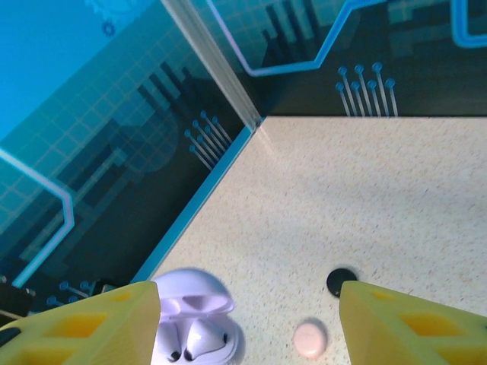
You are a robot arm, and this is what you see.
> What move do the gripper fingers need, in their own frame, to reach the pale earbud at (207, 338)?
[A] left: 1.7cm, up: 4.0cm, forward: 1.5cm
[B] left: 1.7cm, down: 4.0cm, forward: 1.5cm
B
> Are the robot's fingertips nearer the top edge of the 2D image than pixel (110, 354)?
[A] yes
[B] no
A
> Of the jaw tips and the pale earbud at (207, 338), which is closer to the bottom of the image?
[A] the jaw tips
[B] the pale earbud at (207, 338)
B
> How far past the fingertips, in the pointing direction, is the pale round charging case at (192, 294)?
2.5cm
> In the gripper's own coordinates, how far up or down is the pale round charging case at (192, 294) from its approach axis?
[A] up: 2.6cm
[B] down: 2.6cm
B
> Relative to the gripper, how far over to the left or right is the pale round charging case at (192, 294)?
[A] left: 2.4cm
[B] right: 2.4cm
A
